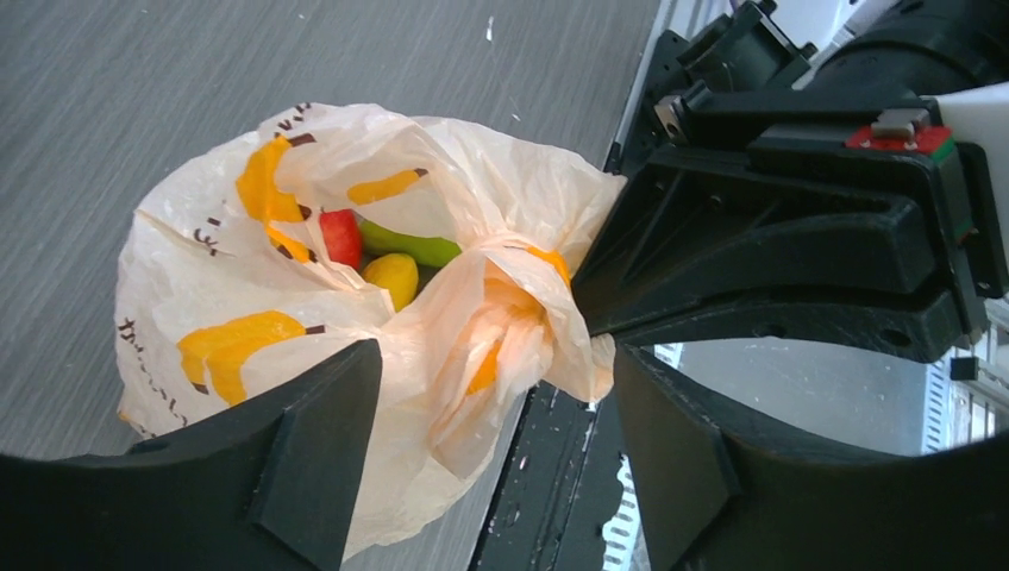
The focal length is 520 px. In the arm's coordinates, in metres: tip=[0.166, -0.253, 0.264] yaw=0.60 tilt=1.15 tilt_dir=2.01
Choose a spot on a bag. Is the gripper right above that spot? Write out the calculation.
Bag: at (239, 306)
Spot straight below the gripper: (493, 350)
Gap right in the image ≈ -0.075 m
Gap up in the image ≈ 0.018 m
Image right, in the arm's axes = (cos(yaw), sin(yaw)) = (cos(0.60), sin(0.60)) = (0.825, 0.565)
Image up, in the arm's axes = (-sin(yaw), cos(yaw)) = (-0.565, 0.825)
Move = gap right × image right + gap up × image up = -0.075 × (0.825, 0.565) + 0.018 × (-0.565, 0.825) = (-0.072, -0.028) m
Goal = tip + move = (0.166, -0.253) + (-0.072, -0.028) = (0.094, -0.281) m
Distance to move = √((-0.072)² + (-0.028)²) = 0.077 m
Lined up (within 0.02 m)? 0.077 ≥ 0.02, so no
